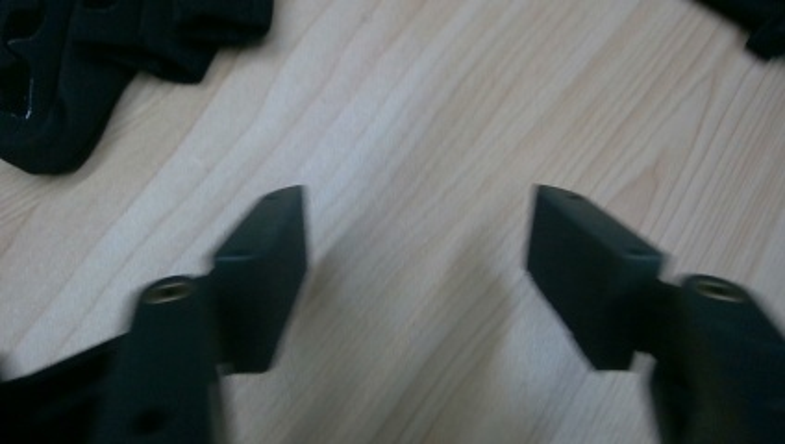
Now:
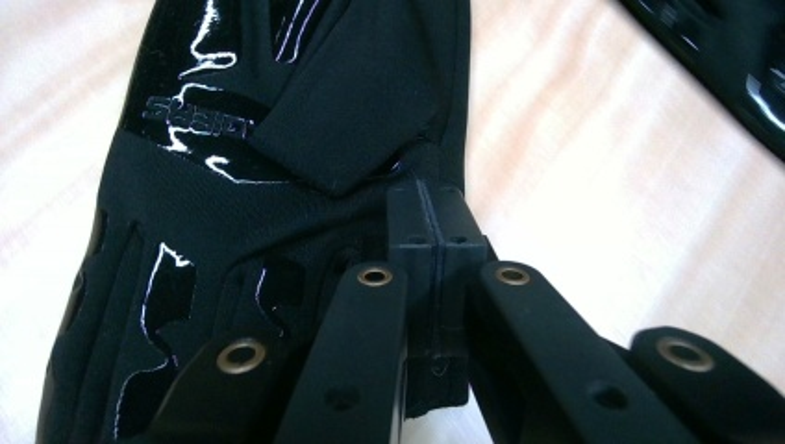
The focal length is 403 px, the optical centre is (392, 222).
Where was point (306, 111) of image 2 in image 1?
out of view
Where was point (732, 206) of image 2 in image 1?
[634, 27]
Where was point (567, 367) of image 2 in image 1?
on the gripper
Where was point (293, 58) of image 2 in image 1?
out of view
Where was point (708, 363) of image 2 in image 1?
on the gripper
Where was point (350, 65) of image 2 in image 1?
out of view
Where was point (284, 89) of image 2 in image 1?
out of view
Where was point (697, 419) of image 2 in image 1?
on the gripper
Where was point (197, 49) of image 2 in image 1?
out of view
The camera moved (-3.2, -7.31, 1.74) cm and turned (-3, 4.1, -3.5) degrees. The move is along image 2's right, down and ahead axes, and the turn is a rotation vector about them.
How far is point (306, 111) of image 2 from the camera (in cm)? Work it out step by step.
In image 1: out of view, so can't triangulate
Depth by eye ≈ 11.4 cm
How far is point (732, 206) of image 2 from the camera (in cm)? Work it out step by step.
In image 1: (634, 27)
Lens distortion: small
With the camera's turn undone = (634, 27) rotated by (3, -4.1, 3.5) degrees = (614, 23)
Parallax in y = 23 − 206 = -183 px
Pixels from centre = 23 − 222 = -199 px
Depth = (focal length × move down − pixels from centre × move ahead) ÷ parallax = (403 × (-7.31) − (-199) × 1.74) ÷ (-183) = (-2945.93 − (-346.26)) ÷ (-183) = -2599.67 ÷ (-183) = 14.2 cm
